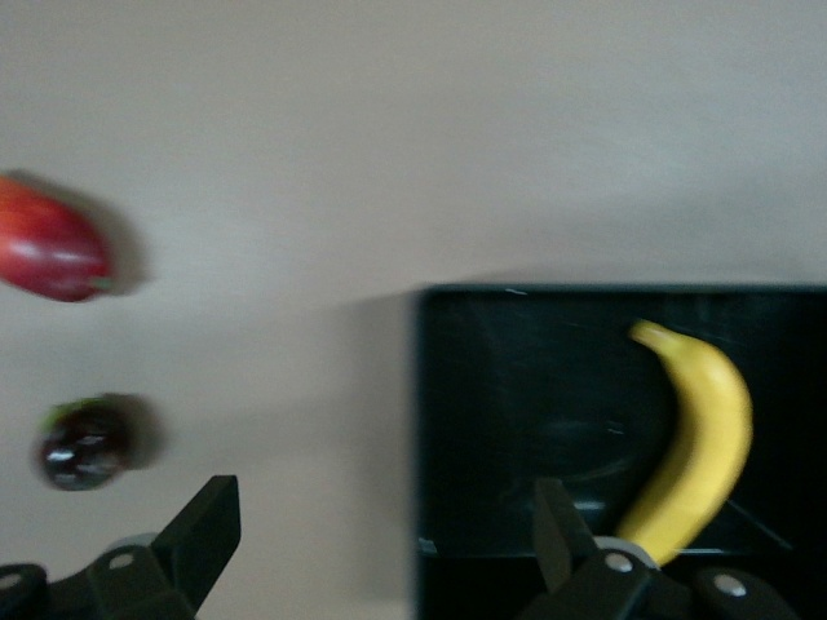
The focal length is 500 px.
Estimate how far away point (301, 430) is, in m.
0.391
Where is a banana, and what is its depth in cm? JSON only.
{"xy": [695, 477], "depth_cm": 35.7}
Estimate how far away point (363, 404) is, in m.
0.389
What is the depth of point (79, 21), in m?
0.346
